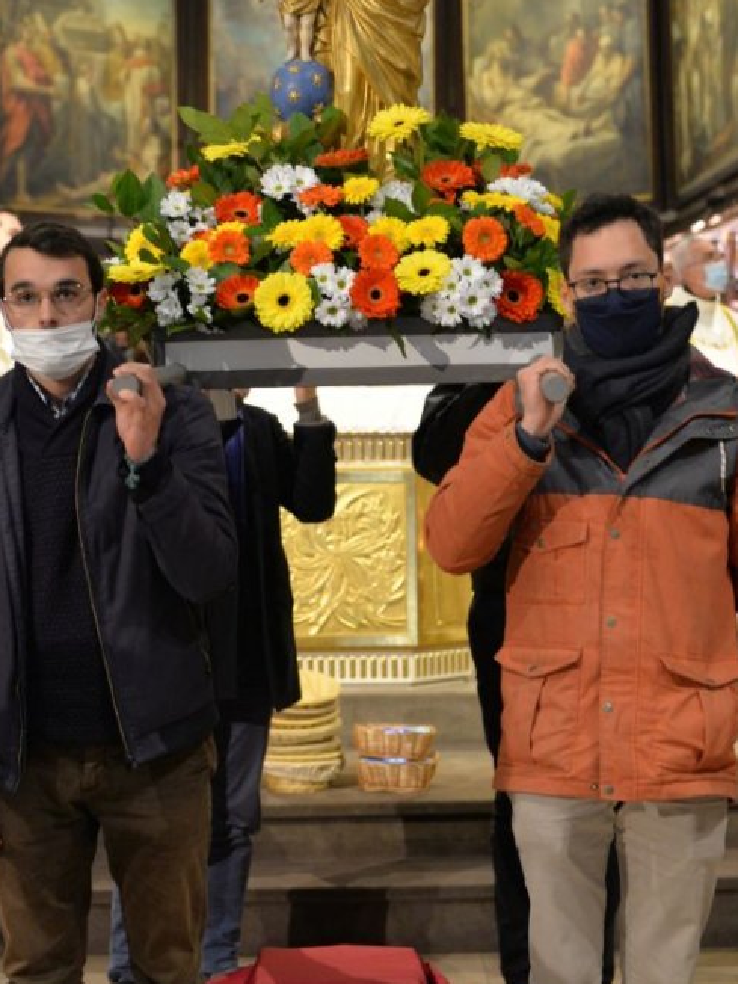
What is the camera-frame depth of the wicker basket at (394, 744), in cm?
607.4
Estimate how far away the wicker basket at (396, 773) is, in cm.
607.4
